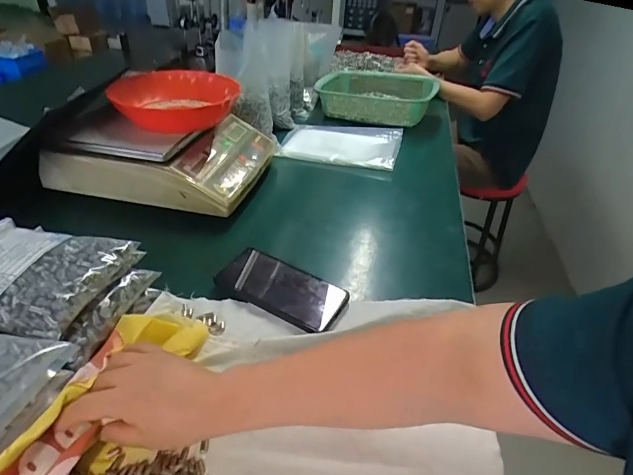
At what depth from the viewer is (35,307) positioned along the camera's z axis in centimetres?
35.9

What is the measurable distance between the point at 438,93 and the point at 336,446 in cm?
93.4

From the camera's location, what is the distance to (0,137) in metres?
0.811

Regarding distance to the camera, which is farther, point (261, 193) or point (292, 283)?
point (261, 193)

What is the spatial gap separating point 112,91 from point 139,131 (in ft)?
0.268

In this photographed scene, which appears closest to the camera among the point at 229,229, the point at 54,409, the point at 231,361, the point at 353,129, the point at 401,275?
the point at 54,409

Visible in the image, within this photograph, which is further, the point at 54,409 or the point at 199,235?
the point at 199,235

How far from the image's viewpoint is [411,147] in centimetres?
108.9

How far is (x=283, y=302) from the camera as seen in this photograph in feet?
1.588

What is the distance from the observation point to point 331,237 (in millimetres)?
633

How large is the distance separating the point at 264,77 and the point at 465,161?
737 mm

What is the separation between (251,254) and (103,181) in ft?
0.944

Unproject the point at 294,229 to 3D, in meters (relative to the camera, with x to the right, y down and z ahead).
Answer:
(-0.036, -0.012, 0.659)

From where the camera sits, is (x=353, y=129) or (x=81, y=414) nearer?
(x=81, y=414)

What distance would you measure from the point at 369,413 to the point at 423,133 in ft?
2.823

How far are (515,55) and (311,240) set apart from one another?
2.505 ft

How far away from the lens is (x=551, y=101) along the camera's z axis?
1.204 meters

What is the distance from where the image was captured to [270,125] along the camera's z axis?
2.875ft

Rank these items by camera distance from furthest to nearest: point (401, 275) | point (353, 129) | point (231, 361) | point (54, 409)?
point (353, 129) → point (401, 275) → point (231, 361) → point (54, 409)

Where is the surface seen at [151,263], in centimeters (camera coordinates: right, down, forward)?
(-27.7, 4.3, 68.3)

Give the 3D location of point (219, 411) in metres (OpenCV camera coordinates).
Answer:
(-0.079, 0.142, 0.331)

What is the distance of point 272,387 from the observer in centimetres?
33.2

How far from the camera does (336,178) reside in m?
0.822
